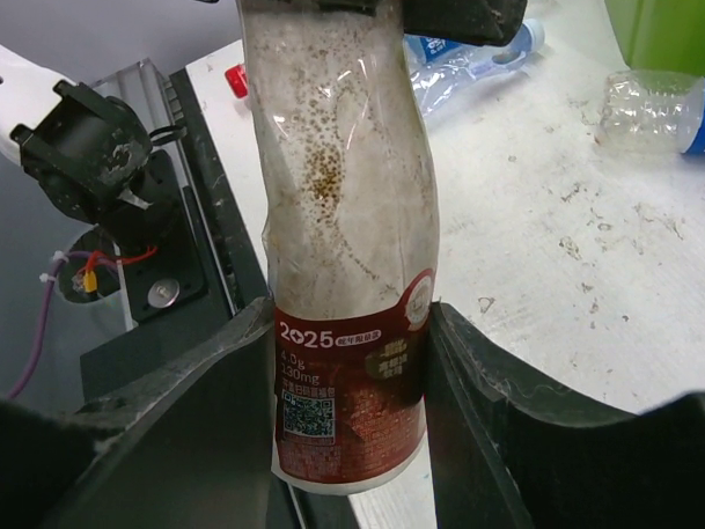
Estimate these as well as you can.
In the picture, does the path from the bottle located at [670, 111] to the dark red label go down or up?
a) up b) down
b
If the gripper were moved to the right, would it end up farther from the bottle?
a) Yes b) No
b
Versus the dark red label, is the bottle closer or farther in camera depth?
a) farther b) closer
a
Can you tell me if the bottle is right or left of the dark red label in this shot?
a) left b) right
b
